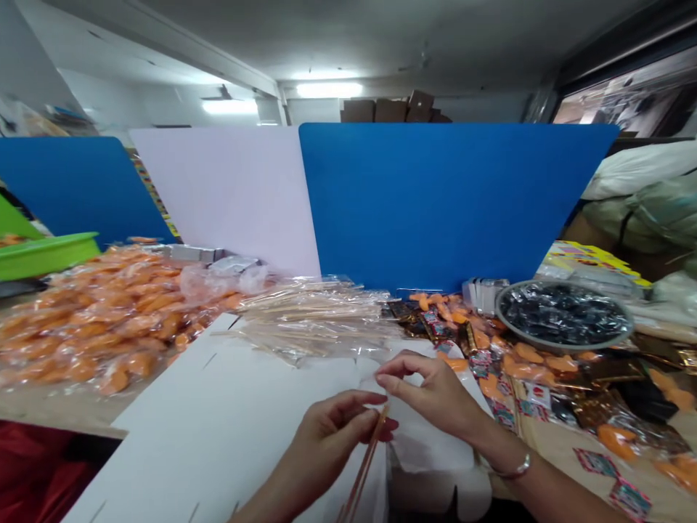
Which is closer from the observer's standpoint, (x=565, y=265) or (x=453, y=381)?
(x=453, y=381)

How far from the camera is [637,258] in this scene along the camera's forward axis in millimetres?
1051

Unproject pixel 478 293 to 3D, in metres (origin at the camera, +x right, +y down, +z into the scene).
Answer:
(0.331, 0.108, 0.547)

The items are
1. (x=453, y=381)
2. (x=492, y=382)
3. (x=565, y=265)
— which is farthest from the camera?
(x=565, y=265)

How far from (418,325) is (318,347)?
261mm

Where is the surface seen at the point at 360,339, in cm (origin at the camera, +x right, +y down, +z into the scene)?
(2.8, 23.4, 51.6)

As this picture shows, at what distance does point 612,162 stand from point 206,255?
5.978ft

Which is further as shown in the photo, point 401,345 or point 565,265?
point 565,265

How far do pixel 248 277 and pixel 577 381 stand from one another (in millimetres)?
812

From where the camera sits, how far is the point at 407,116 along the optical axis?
125.53 inches

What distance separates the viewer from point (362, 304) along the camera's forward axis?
0.604 m

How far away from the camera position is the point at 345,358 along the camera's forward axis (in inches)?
18.68

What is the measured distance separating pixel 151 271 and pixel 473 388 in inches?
34.82

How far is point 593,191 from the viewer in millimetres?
1032

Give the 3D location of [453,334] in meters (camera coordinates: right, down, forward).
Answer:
(0.259, 0.239, 0.534)

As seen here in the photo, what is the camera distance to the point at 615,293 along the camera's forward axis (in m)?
0.627

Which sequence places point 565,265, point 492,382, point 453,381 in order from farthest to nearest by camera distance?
point 565,265
point 492,382
point 453,381

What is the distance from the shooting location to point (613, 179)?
0.916 meters

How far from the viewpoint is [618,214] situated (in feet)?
3.134

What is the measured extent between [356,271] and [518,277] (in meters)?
0.459

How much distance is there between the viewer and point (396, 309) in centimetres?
64.4

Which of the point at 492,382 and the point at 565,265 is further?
the point at 565,265

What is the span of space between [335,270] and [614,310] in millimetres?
661
